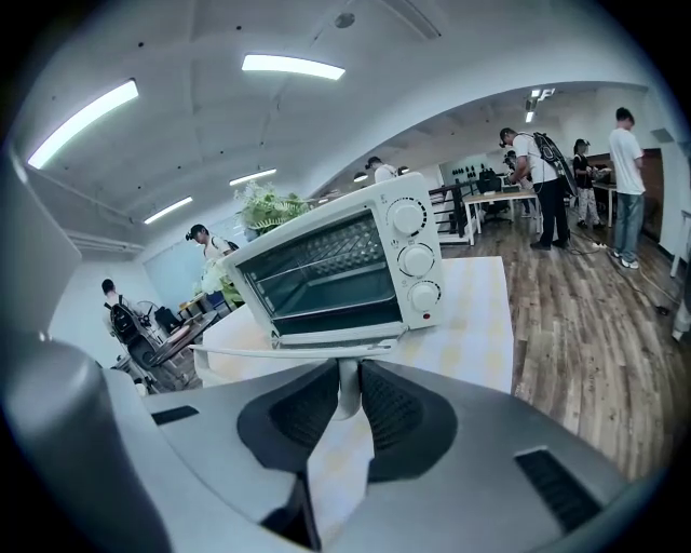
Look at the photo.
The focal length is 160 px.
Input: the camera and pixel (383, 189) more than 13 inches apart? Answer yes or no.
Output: no
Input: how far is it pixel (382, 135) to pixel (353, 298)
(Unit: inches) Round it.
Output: 158 inches
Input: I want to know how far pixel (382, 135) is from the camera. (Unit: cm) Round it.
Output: 279 centimetres
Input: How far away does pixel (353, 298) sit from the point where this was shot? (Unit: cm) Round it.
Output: 36 centimetres
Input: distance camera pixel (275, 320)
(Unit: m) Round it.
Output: 0.40 metres
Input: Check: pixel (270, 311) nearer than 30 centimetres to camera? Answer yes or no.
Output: no
